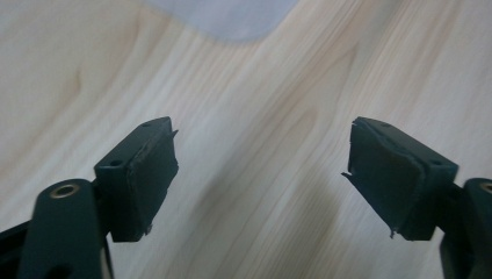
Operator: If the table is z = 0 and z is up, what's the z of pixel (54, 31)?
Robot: approximately 0 mm
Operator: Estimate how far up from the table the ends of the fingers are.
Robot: approximately 17 mm
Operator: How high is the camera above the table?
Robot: approximately 121 mm
